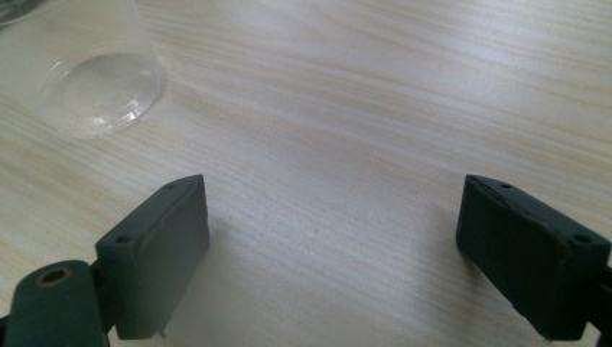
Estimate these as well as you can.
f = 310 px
Where along the depth axis is the spot at pixel column 38, row 198, counting from the camera in cm? Leave out the unit.
Answer:
11.5
Depth estimate for the spot at pixel column 448, row 61, please. Report lengths in cm. Leave out the unit.
Answer:
14.7
Which one is more in the foreground, the spot at pixel column 423, row 19 or the spot at pixel column 158, row 78?
Answer:
spot at pixel column 158, row 78
Need depth of the spot at pixel column 448, row 91 from the camera. Report lengths in cm. Leave out the unit.
Answer:
13.9
Has the spot at pixel column 283, row 315 got more than 20 centimetres of space between it and the camera? (yes/no)
Answer:
no
Could you work out the distance between the spot at pixel column 38, row 198 and the spot at pixel column 423, row 19 in cm? Leave out the unit.
Answer:
18.8
In this picture, how far from the camera is the spot at pixel column 373, row 49 in cm? Leave out the unit.
Answer:
15.1
The spot at pixel column 448, row 61 to the spot at pixel column 283, row 315, how far in cm? Leave out the unit.
Answer:
13.2
